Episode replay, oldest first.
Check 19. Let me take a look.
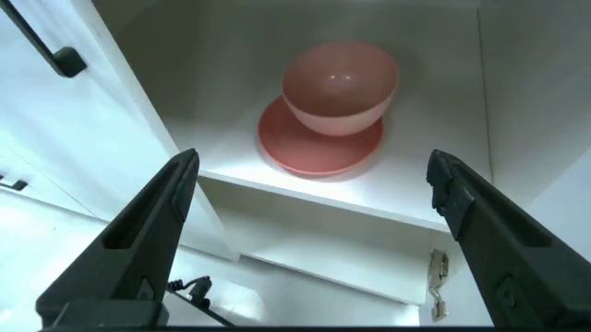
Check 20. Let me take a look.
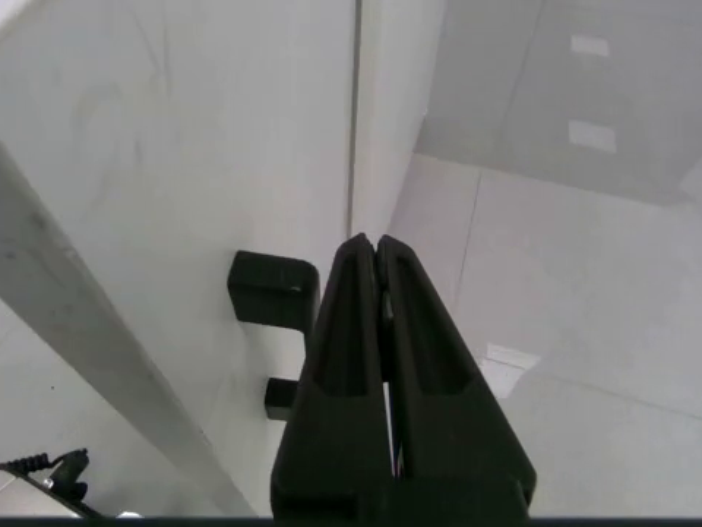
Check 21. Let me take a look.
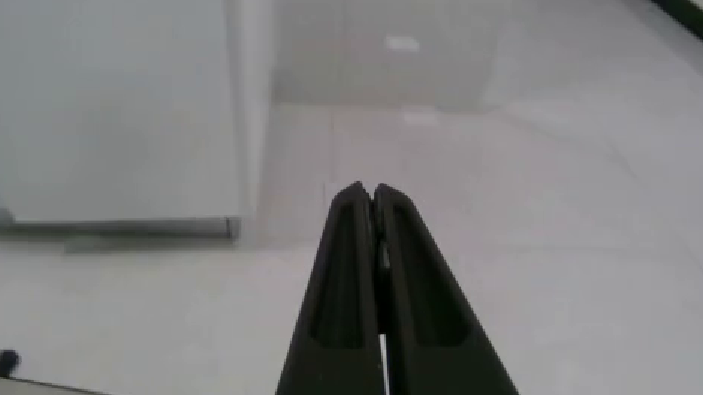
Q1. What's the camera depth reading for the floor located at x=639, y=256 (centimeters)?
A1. 101.3 centimeters

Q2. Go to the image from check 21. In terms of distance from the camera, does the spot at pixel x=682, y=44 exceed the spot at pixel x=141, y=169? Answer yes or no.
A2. yes

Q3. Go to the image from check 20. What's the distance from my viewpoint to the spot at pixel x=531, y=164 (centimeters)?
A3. 114.2 centimeters

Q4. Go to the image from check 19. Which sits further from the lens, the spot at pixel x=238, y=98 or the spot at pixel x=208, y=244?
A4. the spot at pixel x=208, y=244

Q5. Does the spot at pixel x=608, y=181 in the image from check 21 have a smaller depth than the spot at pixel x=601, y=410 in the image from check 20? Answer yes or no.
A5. no

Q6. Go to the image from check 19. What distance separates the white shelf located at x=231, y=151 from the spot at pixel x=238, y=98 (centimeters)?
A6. 11.0 centimeters

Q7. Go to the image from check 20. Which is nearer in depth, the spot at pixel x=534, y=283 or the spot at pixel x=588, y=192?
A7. the spot at pixel x=534, y=283

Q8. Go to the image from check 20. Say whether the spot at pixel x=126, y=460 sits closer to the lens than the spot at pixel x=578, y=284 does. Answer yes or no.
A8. yes

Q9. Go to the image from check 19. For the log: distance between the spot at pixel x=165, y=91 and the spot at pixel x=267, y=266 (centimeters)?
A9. 45.8 centimeters

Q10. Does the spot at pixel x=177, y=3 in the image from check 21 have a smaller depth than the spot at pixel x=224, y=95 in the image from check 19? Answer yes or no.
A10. no

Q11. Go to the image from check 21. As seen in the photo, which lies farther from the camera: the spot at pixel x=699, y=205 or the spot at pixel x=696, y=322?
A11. the spot at pixel x=699, y=205

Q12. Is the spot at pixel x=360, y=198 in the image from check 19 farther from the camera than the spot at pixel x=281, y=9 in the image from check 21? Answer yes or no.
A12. no

